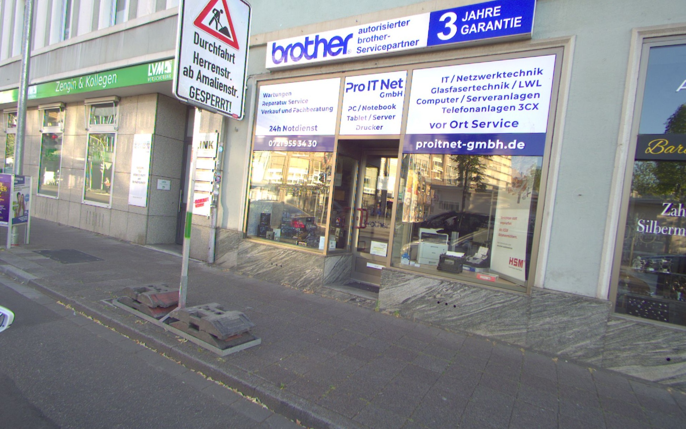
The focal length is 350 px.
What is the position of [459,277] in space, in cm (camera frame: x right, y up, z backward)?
(146, -65, -448)

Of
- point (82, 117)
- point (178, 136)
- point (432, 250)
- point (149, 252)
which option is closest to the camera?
point (432, 250)

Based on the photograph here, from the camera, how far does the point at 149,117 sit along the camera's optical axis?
25.5 feet

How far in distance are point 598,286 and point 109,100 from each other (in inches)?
402

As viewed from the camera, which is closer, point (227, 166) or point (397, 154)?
point (397, 154)

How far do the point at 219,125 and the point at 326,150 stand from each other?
252 cm

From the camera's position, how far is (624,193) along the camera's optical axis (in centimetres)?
362

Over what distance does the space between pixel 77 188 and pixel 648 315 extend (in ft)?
38.9

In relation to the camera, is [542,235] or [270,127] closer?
[542,235]

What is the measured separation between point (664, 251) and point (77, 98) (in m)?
14.4

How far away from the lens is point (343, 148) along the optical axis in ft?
18.3

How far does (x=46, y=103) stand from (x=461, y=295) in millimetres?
12167

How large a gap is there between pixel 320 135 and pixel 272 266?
2215 millimetres

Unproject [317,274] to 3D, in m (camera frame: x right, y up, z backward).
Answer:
(-0.41, -0.74, -5.37)

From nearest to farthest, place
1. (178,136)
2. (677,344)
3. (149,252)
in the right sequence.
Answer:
(677,344), (149,252), (178,136)

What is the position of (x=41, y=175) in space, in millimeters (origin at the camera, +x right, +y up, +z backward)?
(-9177, 1409, -10674)

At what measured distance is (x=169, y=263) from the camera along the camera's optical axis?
6.46 metres

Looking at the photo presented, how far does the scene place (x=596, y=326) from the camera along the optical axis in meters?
3.65

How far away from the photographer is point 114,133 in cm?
850

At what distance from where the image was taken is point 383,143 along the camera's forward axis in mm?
5707

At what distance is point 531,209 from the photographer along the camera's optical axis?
4.10m

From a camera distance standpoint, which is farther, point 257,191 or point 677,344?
point 257,191

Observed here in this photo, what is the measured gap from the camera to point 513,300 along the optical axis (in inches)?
159
